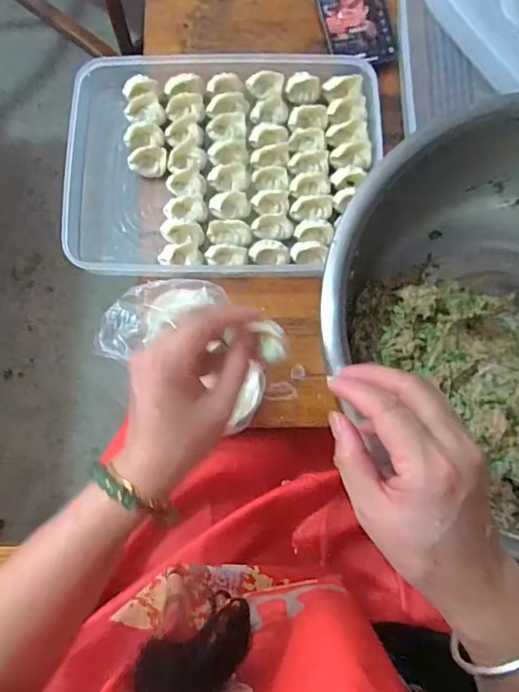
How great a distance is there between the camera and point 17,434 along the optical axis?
1014 mm

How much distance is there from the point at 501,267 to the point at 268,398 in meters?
0.30

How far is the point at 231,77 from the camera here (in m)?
0.58

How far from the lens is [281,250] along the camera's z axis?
0.53m

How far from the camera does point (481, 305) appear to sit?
46.9cm

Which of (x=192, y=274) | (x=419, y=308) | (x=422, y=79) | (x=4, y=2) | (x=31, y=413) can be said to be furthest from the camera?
(x=4, y=2)

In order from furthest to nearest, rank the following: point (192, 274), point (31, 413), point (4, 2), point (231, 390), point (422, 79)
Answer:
point (4, 2)
point (31, 413)
point (422, 79)
point (192, 274)
point (231, 390)

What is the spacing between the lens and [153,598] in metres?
0.41

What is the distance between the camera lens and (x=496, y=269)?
0.56 metres

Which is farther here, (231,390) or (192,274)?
(192,274)

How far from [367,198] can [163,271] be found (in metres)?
0.23

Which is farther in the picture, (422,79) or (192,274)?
(422,79)

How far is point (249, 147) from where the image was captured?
0.57 m

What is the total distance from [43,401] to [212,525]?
69.2cm

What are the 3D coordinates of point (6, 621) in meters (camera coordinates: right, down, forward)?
(-0.163, 0.177, 0.296)

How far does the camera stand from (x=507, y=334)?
20.56 inches

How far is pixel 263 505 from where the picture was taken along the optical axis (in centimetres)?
50.5

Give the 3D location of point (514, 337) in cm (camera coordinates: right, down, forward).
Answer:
(26.7, -0.8, 52.4)

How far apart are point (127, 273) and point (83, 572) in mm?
309

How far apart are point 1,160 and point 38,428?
682 mm

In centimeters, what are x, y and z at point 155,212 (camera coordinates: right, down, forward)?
(-12.2, -15.6, 57.4)

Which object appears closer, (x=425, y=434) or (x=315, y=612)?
(x=425, y=434)

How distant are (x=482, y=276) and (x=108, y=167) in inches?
17.65
